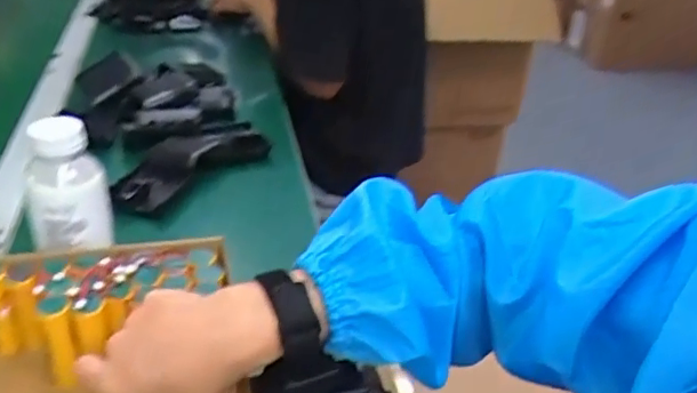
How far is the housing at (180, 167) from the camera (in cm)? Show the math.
Edge pixels: (113, 200), (254, 131)
Real size: about 18.0 cm
Size in the image = sqrt((254 - 113)^2 + (200 - 131)^2) = 157 px
Focal length: about 660 px
Depth = focal length * real size / size in the image = 660 * 18.0 / 157 = 75.7 cm
